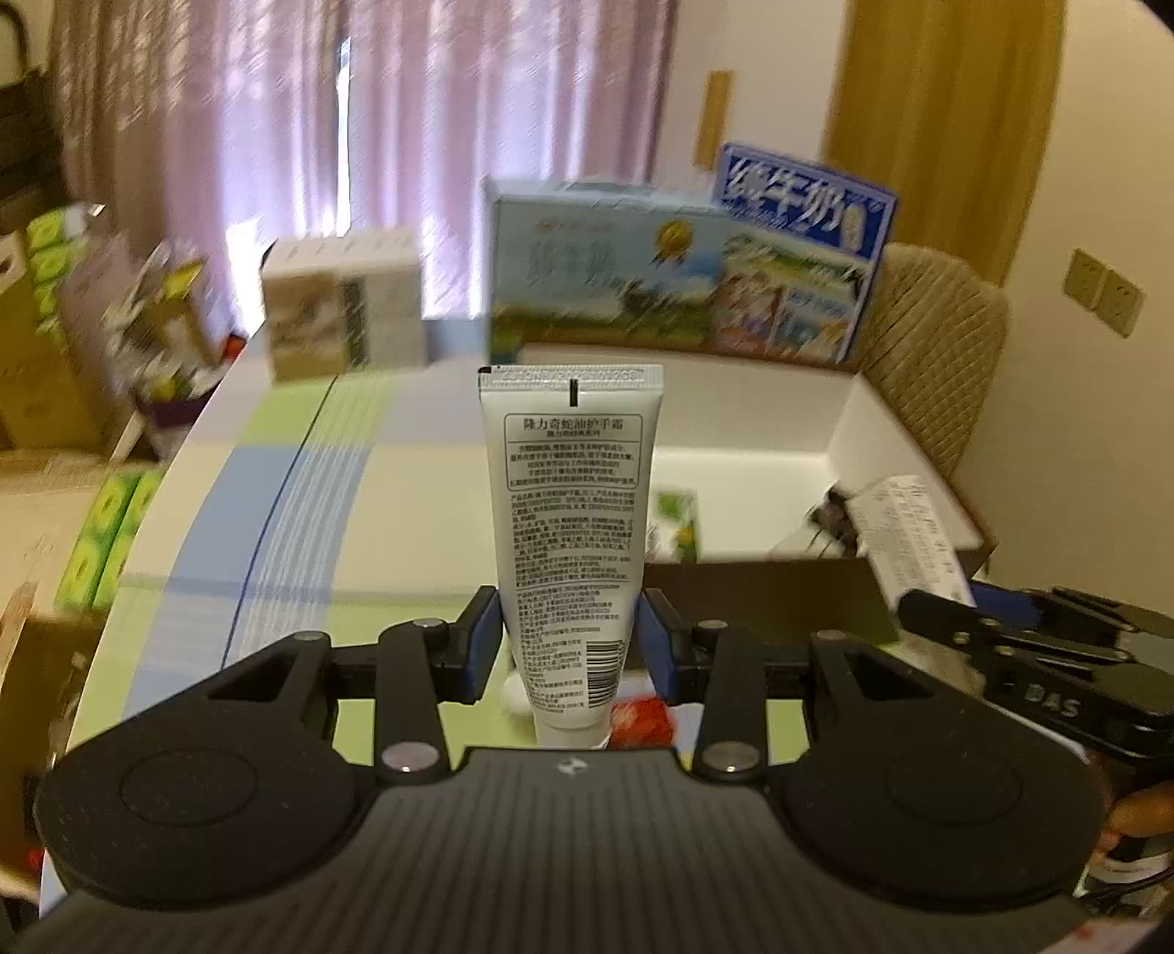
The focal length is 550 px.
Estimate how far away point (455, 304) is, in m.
1.549
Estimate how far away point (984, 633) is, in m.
0.160
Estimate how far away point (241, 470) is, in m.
0.449
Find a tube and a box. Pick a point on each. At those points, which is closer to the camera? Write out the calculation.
Tube: at (569, 435), depth ≈ 12.4 cm
Box: at (340, 296), depth ≈ 51.7 cm
Comparison: 12.4 < 51.7
Closer to the camera: tube
